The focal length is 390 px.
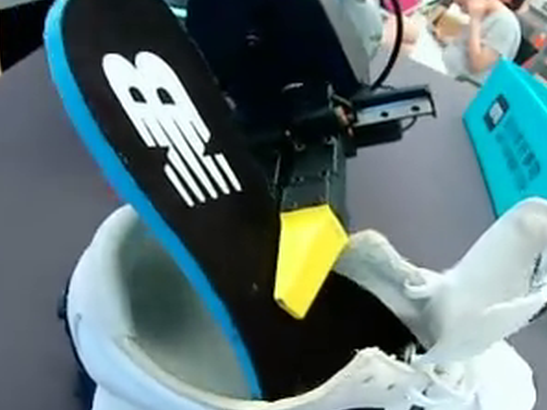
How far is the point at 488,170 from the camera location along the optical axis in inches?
18.88

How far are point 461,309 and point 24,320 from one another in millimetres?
245

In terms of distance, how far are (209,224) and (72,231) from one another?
19.5 centimetres

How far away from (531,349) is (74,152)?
18.04 inches

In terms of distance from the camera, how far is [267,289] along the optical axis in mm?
128

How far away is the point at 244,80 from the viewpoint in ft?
0.628

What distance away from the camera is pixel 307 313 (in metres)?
0.148

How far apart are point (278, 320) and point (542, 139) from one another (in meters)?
0.419

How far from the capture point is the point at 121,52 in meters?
0.098

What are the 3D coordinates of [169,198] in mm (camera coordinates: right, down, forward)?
(-26, -2, 96)

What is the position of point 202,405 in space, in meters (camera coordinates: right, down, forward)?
(-0.026, 0.070, 0.123)

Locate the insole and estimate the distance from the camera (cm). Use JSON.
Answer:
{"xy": [176, 163], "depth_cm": 10.4}

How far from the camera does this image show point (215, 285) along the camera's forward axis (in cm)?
10.2

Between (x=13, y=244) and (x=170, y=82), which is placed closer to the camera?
(x=170, y=82)

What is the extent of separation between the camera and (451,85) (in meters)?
0.756

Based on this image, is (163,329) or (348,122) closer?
(163,329)

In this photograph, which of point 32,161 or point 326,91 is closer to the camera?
point 326,91

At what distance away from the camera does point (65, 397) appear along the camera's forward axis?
0.176m
